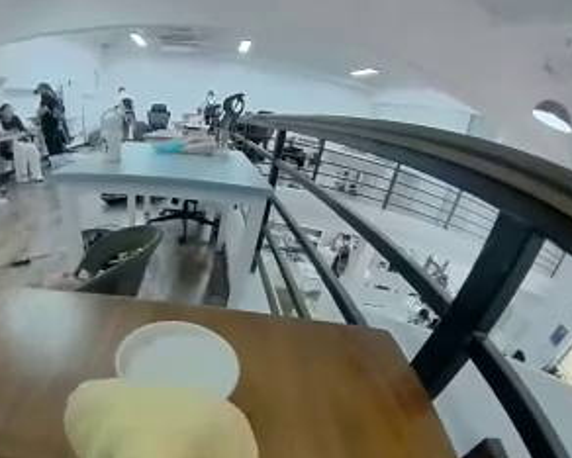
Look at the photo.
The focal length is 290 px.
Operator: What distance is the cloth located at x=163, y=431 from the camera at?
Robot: I'd estimate 0.070 meters.
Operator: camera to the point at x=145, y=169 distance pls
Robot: 1.073 meters, roughly.
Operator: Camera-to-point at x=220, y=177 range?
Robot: It's 1.141 meters away.
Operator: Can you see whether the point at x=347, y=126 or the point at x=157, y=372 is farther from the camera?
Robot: The point at x=347, y=126 is farther.
